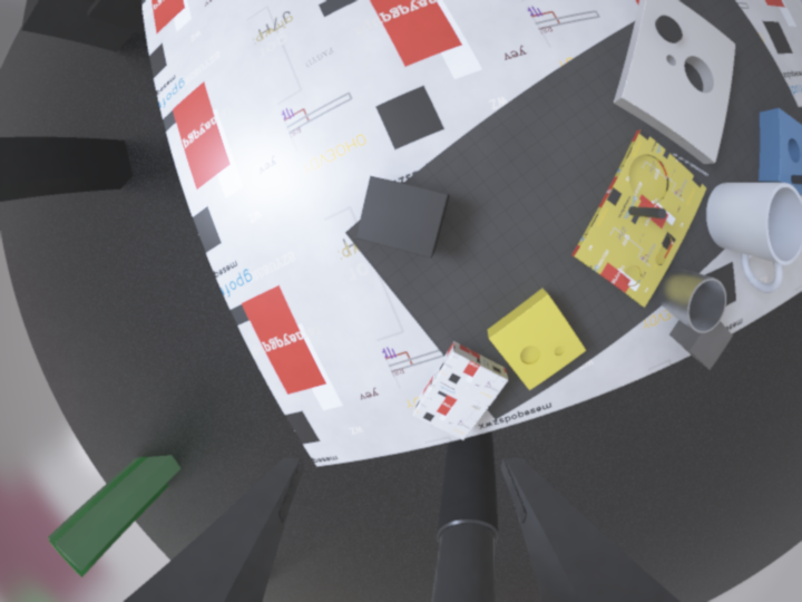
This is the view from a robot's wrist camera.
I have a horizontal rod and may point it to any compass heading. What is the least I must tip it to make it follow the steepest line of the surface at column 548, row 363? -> approximately 0°
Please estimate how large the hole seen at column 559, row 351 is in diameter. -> approximately 1 cm
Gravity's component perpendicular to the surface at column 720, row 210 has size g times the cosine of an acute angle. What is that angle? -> approximately 90°
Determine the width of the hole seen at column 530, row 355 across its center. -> approximately 2 cm
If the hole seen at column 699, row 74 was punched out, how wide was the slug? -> approximately 4 cm
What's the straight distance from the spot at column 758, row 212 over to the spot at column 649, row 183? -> approximately 12 cm
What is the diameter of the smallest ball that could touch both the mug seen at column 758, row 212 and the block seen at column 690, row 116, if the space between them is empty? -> approximately 3 cm
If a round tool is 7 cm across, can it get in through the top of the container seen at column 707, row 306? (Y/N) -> N
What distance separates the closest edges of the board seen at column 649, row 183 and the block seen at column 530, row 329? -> approximately 4 cm
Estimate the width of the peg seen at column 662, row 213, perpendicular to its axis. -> approximately 1 cm
